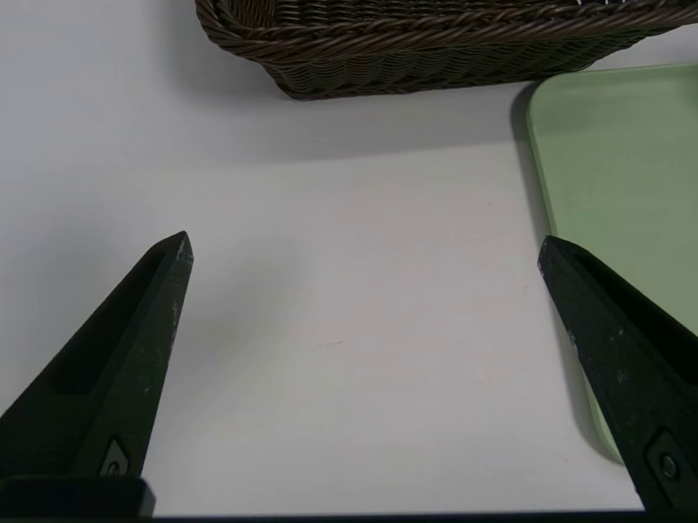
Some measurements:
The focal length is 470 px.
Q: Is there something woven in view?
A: Yes, at the top.
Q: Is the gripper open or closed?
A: The gripper is open, with its two jaws spread apart.
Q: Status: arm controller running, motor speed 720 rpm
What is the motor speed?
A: 720 rpm
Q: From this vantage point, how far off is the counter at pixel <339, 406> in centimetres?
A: 28.6cm
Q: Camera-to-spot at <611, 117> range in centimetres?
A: 34.4cm
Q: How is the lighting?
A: The lighting is fairly even, with soft shadows on the white surface.
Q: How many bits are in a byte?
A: Eight bits
